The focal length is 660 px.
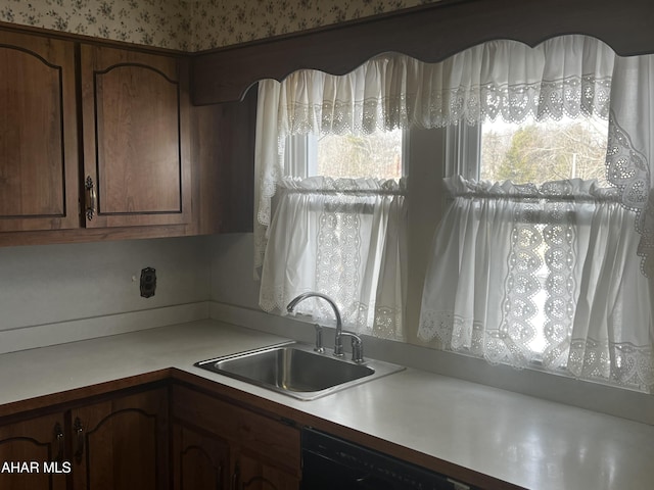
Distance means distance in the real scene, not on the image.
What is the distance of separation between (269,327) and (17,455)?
1.19 meters

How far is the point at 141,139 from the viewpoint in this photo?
104 inches

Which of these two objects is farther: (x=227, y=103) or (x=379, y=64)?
(x=227, y=103)

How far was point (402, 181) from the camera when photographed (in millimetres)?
2408

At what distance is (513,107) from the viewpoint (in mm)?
2035

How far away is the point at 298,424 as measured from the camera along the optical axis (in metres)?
2.03

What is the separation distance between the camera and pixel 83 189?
8.18 feet

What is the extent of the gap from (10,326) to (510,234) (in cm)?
197

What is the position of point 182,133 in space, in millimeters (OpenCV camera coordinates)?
(-605, -468, 2781)

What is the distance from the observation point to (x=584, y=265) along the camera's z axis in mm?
1932

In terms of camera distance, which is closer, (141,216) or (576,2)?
(576,2)

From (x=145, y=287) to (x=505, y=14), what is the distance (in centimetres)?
201

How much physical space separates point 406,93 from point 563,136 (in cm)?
57

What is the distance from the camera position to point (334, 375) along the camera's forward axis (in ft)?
8.42

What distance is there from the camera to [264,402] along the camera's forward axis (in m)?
2.12

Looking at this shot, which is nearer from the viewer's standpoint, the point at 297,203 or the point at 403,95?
the point at 403,95

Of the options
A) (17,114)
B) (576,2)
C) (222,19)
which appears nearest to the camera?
(576,2)

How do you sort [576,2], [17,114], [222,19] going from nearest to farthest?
[576,2]
[17,114]
[222,19]

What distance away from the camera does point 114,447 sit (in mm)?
2389

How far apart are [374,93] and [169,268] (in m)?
1.38

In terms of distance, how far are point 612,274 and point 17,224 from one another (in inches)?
76.6

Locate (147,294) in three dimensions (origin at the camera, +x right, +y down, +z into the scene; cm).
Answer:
(-84, 23, 311)

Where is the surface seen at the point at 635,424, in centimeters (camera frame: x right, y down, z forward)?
(88, 51, 191)
